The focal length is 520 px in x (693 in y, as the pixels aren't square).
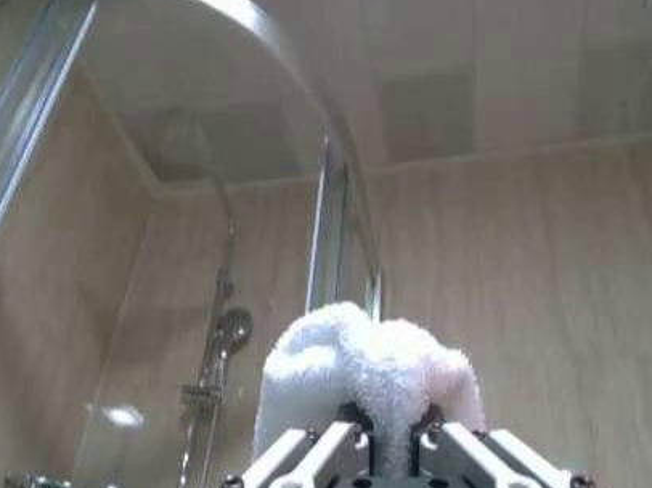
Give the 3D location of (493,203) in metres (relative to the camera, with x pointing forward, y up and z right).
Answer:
(1.643, 0.100, 0.534)

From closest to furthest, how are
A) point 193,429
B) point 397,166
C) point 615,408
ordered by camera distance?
1. point 615,408
2. point 193,429
3. point 397,166

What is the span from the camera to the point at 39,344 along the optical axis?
146.0 cm

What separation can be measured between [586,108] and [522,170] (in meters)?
0.24

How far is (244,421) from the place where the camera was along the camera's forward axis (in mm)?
1489

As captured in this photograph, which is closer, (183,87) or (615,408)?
(615,408)

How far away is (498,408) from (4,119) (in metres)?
1.17

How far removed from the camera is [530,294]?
1.46 m

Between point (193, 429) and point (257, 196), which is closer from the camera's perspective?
point (193, 429)

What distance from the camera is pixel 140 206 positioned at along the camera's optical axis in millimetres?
1944

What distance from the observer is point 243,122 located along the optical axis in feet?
5.70

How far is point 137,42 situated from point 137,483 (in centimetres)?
95.3

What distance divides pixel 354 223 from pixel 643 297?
811 millimetres

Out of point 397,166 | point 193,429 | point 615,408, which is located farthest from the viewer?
point 397,166

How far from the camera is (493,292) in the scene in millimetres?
1496

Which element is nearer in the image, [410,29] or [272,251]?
[410,29]

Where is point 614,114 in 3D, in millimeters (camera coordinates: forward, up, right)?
(1581, 305, 900)

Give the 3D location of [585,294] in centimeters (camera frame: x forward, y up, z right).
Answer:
(142.5, -10.5, 72.7)

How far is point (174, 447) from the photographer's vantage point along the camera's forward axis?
4.944 ft

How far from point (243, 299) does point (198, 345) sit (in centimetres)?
17.3

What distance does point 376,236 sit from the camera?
1.69m

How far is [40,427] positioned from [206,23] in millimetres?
938

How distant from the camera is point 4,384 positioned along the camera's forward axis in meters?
1.35
